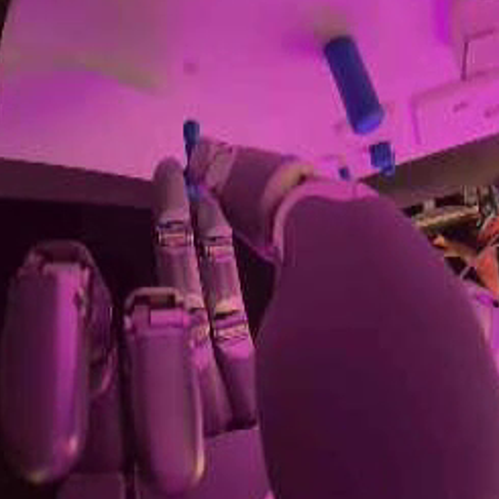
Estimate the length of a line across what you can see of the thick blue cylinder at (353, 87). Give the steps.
Physical span ≈ 4.3 cm
Edges: (334, 40), (372, 130)
Span in the image = √((372 - 334)² + (130 - 40)²) = 98 px
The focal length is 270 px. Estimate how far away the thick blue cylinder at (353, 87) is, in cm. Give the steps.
Distance from the camera = focal length × physical span / span in the image = 270 × 4.3 / 98 = 11.8 cm
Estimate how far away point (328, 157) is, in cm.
27.4
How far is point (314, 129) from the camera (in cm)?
21.4
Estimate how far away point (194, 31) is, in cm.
10.2
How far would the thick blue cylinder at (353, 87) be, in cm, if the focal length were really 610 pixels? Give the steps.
Distance from the camera = focal length × physical span / span in the image = 610 × 4.3 / 98 = 26.8 cm
